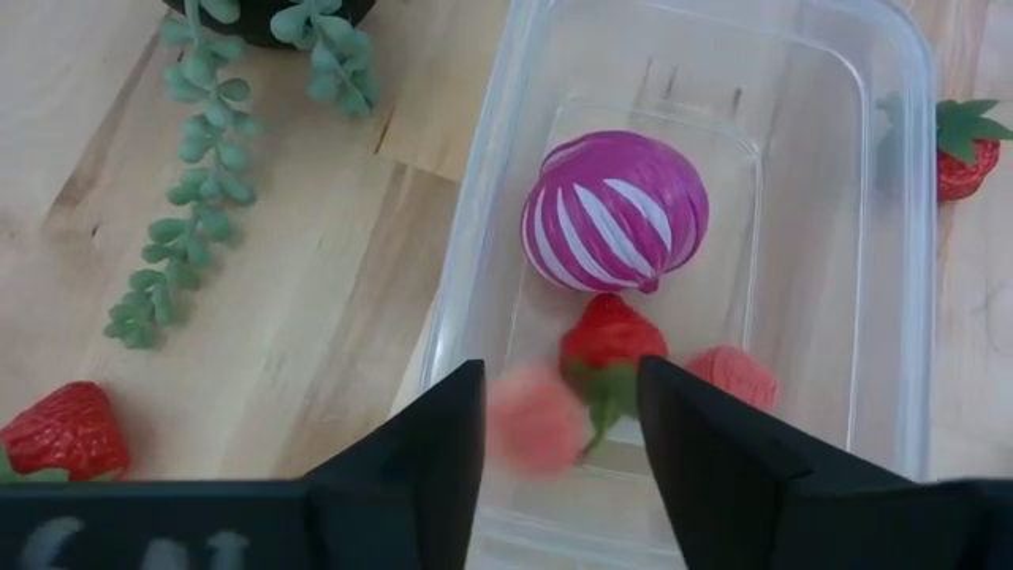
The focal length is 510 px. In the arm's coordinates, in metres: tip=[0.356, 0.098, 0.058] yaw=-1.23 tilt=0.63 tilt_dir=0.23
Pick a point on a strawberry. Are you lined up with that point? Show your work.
Strawberry: pixel (610, 342)
Going straight down, the gripper lands at: (536, 393)
Gap right in the image ≈ 0.021 m
Gap up in the image ≈ 0.014 m
Image right, in the arm's axes = (cos(yaw), sin(yaw)) = (cos(-1.23), sin(-1.23)) = (0.334, -0.942)
Image up, in the arm's axes = (-sin(yaw), cos(yaw)) = (0.942, 0.334)
Move = gap right × image right + gap up × image up = 0.021 × (0.334, -0.942) + 0.014 × (0.942, 0.334) = (0.020, -0.015) m
Target = tip + move = (0.356, 0.098) + (0.020, -0.015) = (0.376, 0.083) m
Distance to move = √(0.020² + (-0.015)²) = 0.025 m
Lined up (within 0.02 m)? 0.025 ≥ 0.02, so no
